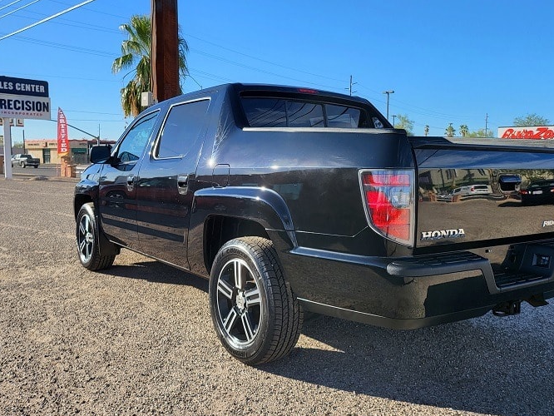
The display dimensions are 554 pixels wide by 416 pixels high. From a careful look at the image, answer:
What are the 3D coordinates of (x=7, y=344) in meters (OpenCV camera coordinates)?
(-1.96, 0.99, 3.34)

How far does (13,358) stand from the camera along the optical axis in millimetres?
3115

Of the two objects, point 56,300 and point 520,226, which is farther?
point 56,300

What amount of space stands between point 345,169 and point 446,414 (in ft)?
4.69

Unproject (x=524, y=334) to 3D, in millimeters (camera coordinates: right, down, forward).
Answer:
(1937, 992, 3772)

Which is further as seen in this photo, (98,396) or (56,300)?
(56,300)

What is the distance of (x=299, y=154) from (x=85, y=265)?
3.88 m

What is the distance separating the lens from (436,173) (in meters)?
2.48

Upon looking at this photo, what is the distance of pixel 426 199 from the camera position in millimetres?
2447

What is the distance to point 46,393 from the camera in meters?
2.67

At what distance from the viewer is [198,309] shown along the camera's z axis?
13.8 feet

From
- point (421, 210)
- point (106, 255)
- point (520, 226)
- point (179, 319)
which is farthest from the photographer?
point (106, 255)

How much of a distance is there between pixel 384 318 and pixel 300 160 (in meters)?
0.97

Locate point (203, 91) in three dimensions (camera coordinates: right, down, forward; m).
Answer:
(-0.61, -0.97, 3.82)

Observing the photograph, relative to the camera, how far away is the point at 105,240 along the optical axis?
5240 mm

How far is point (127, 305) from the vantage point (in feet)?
13.9

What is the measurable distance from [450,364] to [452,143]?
1542 millimetres

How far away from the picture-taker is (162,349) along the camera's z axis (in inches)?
130

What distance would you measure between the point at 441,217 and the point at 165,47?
1150 centimetres

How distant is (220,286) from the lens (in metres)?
3.26

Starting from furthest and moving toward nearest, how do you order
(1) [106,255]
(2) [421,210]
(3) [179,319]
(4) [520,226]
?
1. (1) [106,255]
2. (3) [179,319]
3. (4) [520,226]
4. (2) [421,210]

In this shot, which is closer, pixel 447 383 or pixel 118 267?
pixel 447 383

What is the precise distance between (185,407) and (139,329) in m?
1.27
